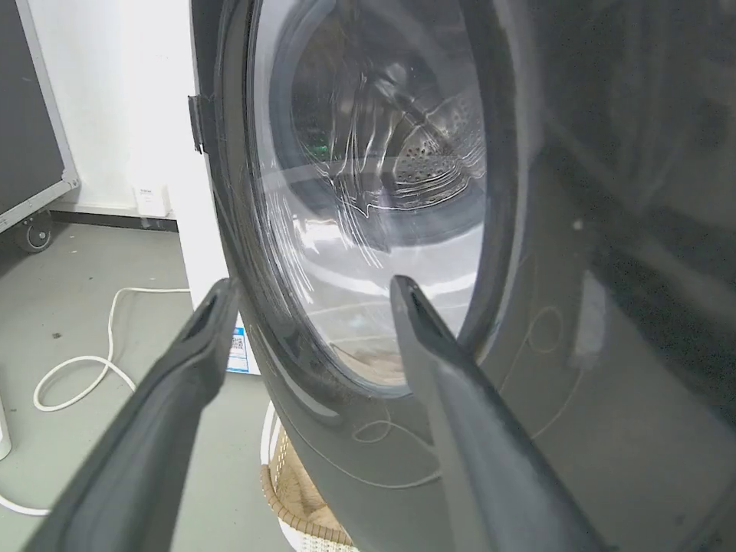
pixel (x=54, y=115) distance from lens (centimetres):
90.6
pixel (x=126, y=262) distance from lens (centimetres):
96.4
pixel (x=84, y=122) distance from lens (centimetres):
93.4
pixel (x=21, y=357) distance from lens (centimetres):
66.6
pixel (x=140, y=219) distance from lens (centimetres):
111.2
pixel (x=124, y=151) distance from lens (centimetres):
98.4
